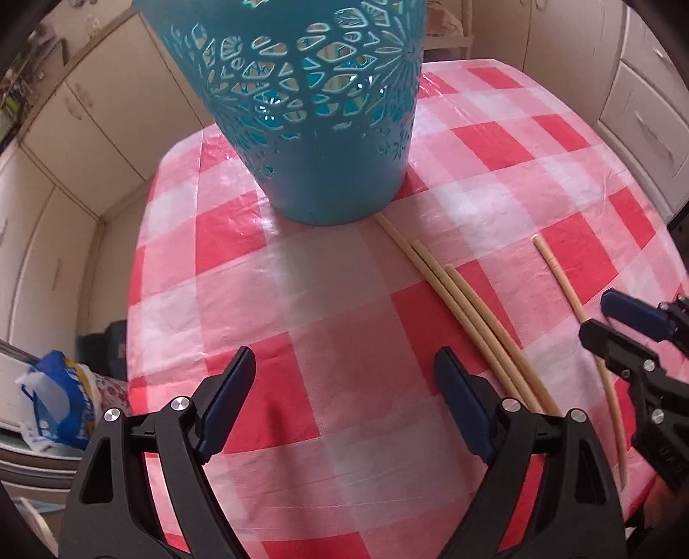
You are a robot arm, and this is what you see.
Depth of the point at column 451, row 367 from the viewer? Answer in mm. 97 millimetres
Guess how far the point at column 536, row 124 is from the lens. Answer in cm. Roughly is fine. 18 centimetres
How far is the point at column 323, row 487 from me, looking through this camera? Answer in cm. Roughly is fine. 10 centimetres
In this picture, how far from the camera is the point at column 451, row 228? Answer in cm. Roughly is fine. 15 centimetres
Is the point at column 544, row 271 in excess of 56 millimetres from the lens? Yes
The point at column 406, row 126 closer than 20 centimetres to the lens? Yes
